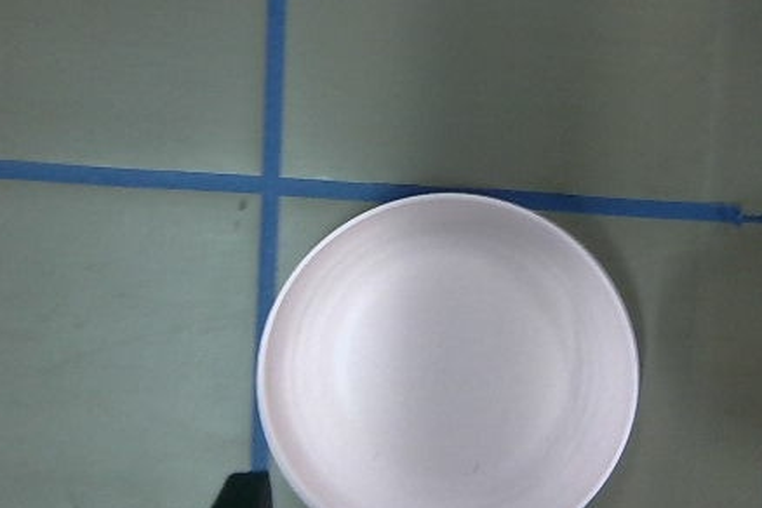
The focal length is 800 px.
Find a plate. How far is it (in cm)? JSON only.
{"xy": [447, 367], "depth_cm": 44.7}
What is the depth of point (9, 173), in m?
0.433
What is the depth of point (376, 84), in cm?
43.6
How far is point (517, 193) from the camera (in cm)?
44.4
